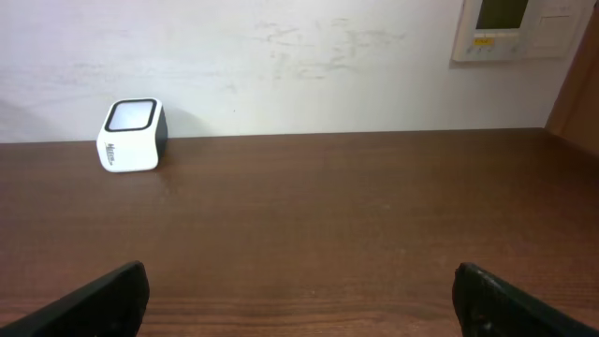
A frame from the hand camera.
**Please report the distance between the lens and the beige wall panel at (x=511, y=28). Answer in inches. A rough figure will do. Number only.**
22

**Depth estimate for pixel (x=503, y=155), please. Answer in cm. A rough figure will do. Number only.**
54

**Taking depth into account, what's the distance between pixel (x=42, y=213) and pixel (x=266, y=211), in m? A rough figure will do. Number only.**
0.30

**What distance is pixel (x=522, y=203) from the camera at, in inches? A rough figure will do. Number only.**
16

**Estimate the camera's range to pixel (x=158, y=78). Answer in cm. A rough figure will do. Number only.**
57

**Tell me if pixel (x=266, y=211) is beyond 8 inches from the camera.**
Yes.

